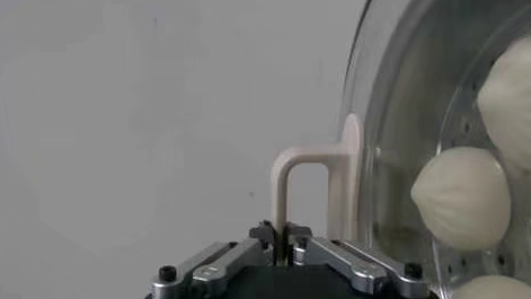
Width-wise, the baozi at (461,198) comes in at 0.062 m.
